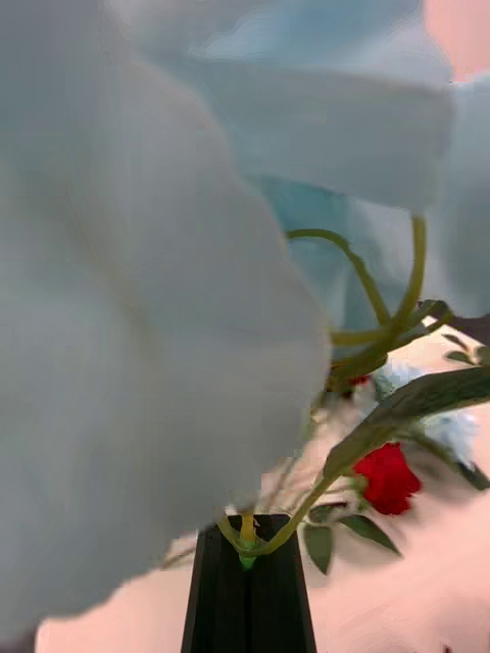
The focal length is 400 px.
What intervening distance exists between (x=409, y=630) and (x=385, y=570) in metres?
0.053

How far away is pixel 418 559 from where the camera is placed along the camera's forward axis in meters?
0.409

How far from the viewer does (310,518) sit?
458 millimetres

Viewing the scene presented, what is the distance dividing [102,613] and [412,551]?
1.120 feet

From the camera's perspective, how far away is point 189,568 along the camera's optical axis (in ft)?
1.488

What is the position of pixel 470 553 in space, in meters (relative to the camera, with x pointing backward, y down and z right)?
(-0.404, 0.230, 0.234)

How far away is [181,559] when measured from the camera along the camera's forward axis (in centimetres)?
46.7

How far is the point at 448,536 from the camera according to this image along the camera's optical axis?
421 mm

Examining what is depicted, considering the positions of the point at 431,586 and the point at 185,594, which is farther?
the point at 185,594

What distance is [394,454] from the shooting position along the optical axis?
1.469ft

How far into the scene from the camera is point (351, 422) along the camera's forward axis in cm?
58.6

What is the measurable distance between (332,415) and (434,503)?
18.6 centimetres

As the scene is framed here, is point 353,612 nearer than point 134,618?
Yes

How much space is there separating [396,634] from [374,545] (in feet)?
0.269

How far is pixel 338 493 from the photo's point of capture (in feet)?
1.614

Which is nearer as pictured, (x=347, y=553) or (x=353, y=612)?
(x=353, y=612)

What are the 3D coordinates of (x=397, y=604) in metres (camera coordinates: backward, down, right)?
(-0.380, 0.265, 0.151)
